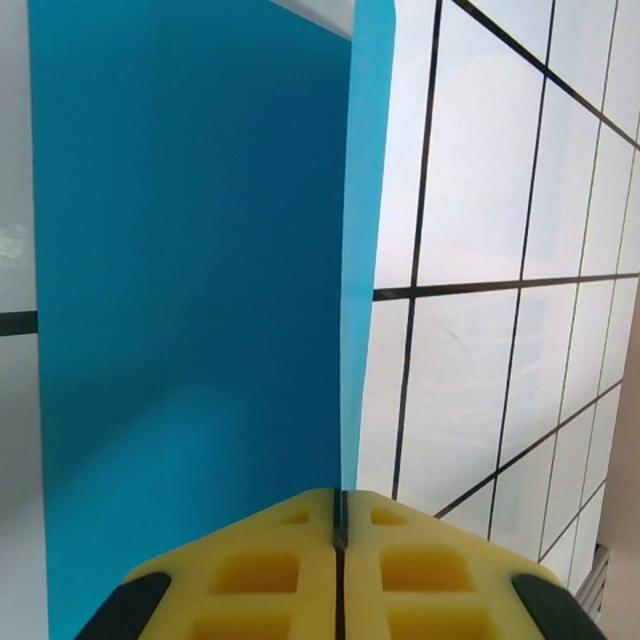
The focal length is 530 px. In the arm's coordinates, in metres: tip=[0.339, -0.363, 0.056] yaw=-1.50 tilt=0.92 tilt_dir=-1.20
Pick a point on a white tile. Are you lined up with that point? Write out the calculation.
White tile: at (488, 87)
Where the gripper would land, going straight down: (193, 448)
Offset right in the image ≈ 0.142 m
Offset up in the image ≈ 0.099 m
Image right, in the arm's axes = (cos(yaw), sin(yaw)) = (cos(-1.50), sin(-1.50)) = (0.071, -0.997)
Image up, in the arm's axes = (-sin(yaw), cos(yaw)) = (0.997, 0.071)
Move = offset right * image right + offset up * image up = 0.142 * (0.071, -0.997) + 0.099 * (0.997, 0.071) = (0.109, -0.135) m
New position = tip + move = (0.339, -0.363) + (0.109, -0.135) = (0.448, -0.498) m
Length of the move = sqrt(0.109^2 + (-0.135)^2) = 0.174 m
Lined up (within 0.02 m)? 0.174 >= 0.02, so no
